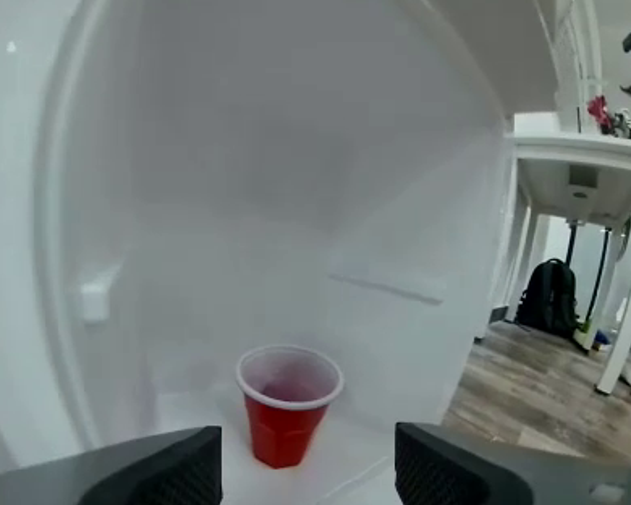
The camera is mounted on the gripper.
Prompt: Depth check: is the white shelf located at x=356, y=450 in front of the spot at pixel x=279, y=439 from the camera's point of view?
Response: no

